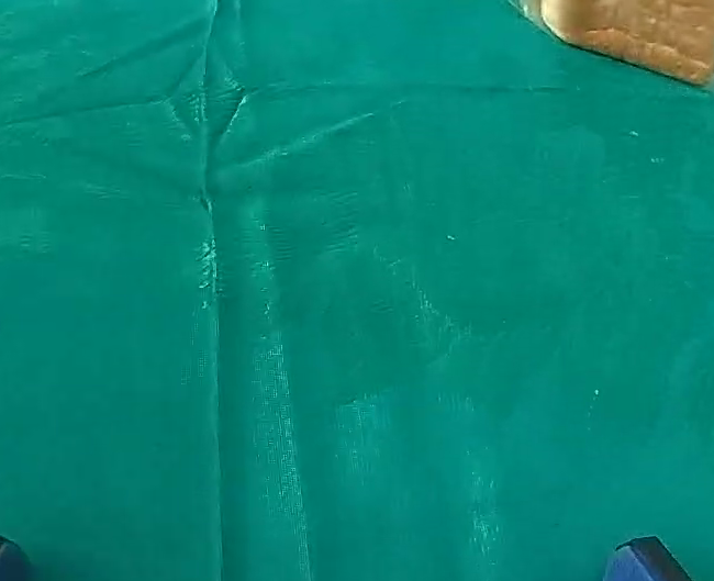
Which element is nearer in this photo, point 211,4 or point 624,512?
point 624,512

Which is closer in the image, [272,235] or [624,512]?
[624,512]

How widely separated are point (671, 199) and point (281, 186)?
109 mm

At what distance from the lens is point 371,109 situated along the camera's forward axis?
0.196m

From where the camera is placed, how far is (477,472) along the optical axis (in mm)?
123

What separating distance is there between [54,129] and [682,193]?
187 mm

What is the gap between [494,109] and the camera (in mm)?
200

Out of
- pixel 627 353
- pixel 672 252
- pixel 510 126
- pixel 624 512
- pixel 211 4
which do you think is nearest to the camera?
pixel 624 512

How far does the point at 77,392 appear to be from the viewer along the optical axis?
0.129 m

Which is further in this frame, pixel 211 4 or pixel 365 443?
pixel 211 4

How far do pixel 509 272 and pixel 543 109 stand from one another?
74mm

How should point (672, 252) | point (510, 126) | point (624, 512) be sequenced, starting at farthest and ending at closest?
point (510, 126), point (672, 252), point (624, 512)

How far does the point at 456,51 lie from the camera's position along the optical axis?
0.223 meters

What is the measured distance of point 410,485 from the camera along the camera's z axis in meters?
0.120

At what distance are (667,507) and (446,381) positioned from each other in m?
0.052

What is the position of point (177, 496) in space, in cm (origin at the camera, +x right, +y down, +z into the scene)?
(-3.2, 3.7, 11.6)

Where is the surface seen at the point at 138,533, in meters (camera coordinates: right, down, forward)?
(-0.039, 0.043, 0.111)

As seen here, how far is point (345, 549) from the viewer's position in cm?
11.2

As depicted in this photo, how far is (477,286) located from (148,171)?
0.299 feet

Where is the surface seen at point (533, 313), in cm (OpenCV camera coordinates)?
(4.0, 0.5, 14.9)

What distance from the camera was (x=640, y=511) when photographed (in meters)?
0.118

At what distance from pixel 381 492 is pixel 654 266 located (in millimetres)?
93

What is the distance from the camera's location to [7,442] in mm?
120
